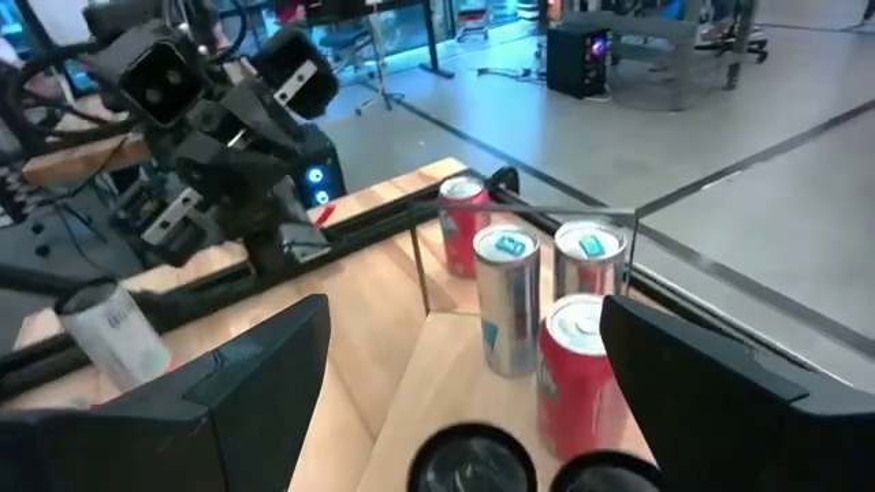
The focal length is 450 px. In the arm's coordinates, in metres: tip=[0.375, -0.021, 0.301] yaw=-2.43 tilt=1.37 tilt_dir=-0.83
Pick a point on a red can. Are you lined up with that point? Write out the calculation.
Red can: pixel (581, 403)
Spot straight below the gripper: below the picture
Error right in the picture ≈ 0.053 m
Error up in the picture ≈ 0.104 m
Picture right, in the arm's axes = (cos(yaw), sin(yaw)) = (cos(-2.43), sin(-2.43)) = (-0.757, -0.653)
Picture up, in the arm's axes = (-sin(yaw), cos(yaw)) = (0.653, -0.757)
Move = error right × picture right + error up × picture up = 0.053 × (-0.757, -0.653) + 0.104 × (0.653, -0.757) = (0.028, -0.113) m
New position = tip + move = (0.375, -0.021) + (0.028, -0.113) = (0.403, -0.134) m
Length of the move = √(0.028² + (-0.113)²) = 0.116 m
Lined up (within 0.02 m)? 0.116 ≥ 0.02, so no
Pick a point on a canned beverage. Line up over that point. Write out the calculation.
Canned beverage: pixel (506, 243)
Spot straight below the gripper: below the picture
Error right in the picture ≈ 0.025 m
Error up in the picture ≈ 0.215 m
Picture right, in the arm's axes = (cos(yaw), sin(yaw)) = (cos(-2.43), sin(-2.43)) = (-0.757, -0.653)
Picture up, in the arm's axes = (-sin(yaw), cos(yaw)) = (0.653, -0.757)
Move = error right × picture right + error up × picture up = 0.025 × (-0.757, -0.653) + 0.215 × (0.653, -0.757) = (0.121, -0.179) m
New position = tip + move = (0.375, -0.021) + (0.121, -0.179) = (0.496, -0.200) m
Length of the move = √(0.121² + (-0.179)²) = 0.216 m
Lined up to begin with (within 0.02 m)? 0.216 ≥ 0.02, so no
